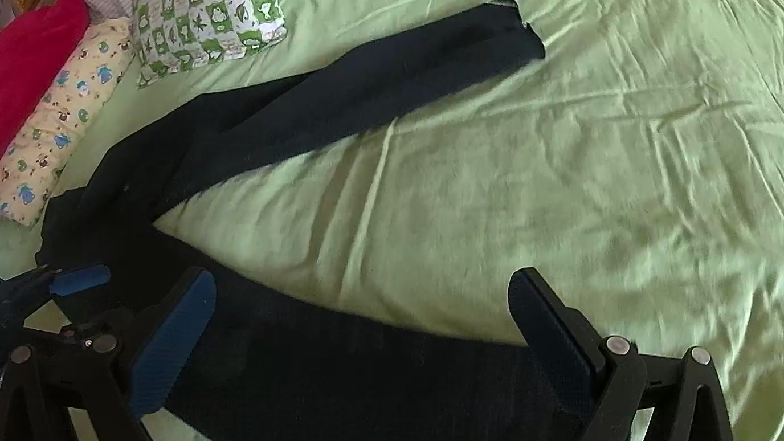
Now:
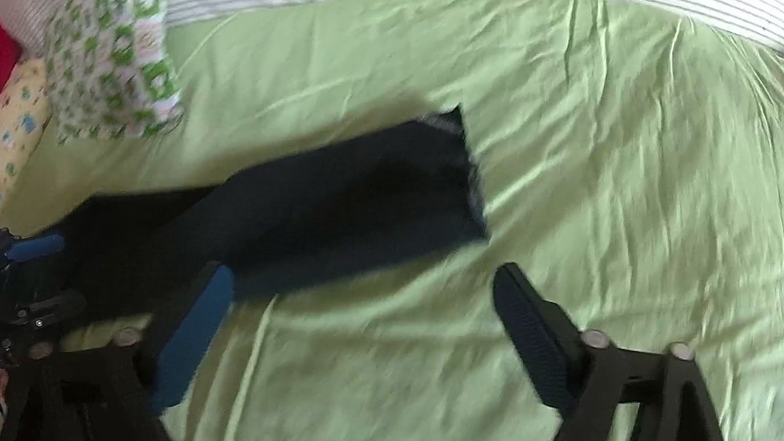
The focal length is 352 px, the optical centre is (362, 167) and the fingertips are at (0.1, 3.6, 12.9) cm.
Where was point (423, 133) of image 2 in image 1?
[490, 9]
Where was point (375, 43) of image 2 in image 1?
out of view
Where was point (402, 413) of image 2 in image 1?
[515, 156]
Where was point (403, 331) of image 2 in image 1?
[502, 109]
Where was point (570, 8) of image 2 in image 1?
out of view
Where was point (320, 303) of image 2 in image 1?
[435, 109]
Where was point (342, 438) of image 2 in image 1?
[472, 186]
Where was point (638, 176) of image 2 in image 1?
[634, 28]
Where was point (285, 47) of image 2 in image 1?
out of view
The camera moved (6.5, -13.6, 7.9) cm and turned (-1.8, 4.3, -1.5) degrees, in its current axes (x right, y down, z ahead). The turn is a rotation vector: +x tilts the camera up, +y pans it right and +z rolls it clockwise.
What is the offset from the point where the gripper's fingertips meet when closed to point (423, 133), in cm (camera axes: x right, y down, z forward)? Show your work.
Match in image 1: (490, 9)
Lens distortion: too large to triangulate
Estimated depth ≈ 22.3 cm
Right of the camera = (x - centre x) · depth / focal length = (423 - 362) · 22.3 / 352 = 3.9 cm
Down from the camera = (y - centre y) · depth / focal length = (133 - 167) · 22.3 / 352 = -2.2 cm
From the fingertips = (right, down, depth) - fingertips = (3.9, -2.2, 22.3) - (0.1, 3.6, 12.9) = (3.8, -5.8, 9.4) cm
Between the fingers? no
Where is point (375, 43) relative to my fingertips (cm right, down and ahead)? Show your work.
Match in image 1: out of view, so can't triangulate
Estimated depth ≈ 27.5 cm
Right of the camera ≈ 1.1 cm
Down from the camera ≈ -10.2 cm
From the fingertips = (right, down, depth) - fingertips = (1.1, -10.2, 27.5) - (0.1, 3.6, 12.9) = (1.0, -13.8, 14.6) cm
Between the fingers? no
